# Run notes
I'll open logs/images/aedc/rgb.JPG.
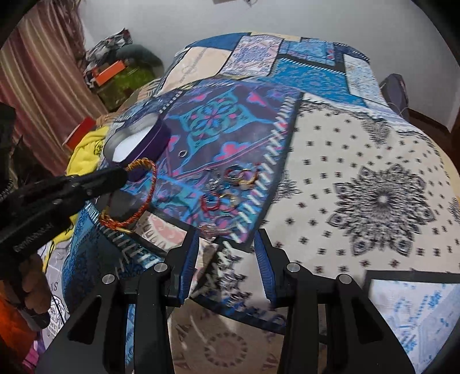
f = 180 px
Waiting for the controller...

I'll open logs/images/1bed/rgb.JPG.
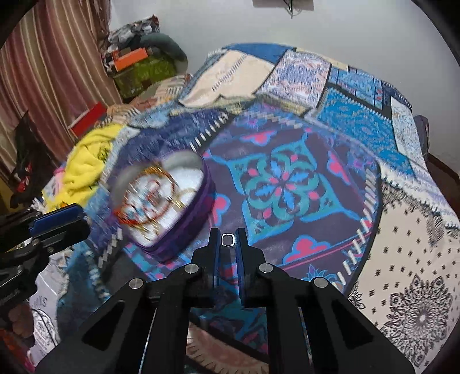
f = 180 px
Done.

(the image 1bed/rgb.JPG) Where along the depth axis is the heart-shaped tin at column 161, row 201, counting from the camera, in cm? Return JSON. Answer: {"estimate_cm": 14.5}
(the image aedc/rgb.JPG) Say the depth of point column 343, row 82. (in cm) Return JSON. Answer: {"estimate_cm": 33.7}
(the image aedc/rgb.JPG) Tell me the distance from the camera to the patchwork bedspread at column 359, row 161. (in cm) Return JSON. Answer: {"estimate_cm": 14.5}
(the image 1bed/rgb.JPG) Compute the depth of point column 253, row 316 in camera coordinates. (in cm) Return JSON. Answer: {"estimate_cm": 10.7}
